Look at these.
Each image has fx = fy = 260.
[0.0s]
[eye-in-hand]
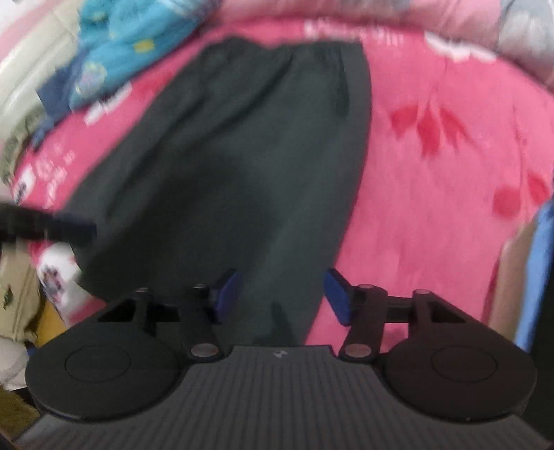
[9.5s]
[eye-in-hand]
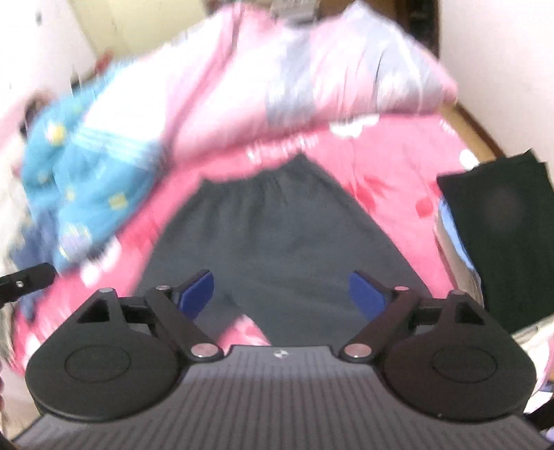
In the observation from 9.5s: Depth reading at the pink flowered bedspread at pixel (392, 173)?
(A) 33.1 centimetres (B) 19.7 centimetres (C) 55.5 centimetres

C

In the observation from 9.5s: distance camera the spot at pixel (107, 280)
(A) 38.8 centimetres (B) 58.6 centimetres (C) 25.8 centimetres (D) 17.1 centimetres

B

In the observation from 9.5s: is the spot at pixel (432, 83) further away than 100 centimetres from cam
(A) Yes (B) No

B

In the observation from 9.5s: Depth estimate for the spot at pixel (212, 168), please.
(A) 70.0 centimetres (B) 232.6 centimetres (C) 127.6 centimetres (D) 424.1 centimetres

A

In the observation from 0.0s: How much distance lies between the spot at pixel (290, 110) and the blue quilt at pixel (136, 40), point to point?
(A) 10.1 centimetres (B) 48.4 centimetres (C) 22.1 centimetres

B

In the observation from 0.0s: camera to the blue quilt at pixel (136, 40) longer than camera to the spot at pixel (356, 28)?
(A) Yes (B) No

A

